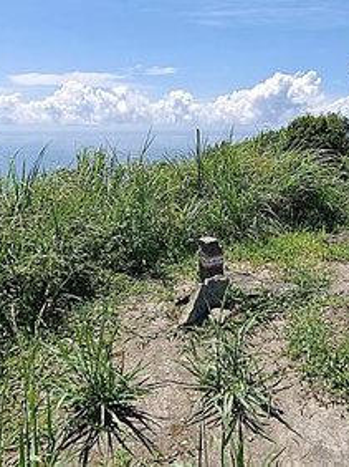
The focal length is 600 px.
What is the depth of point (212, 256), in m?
3.654
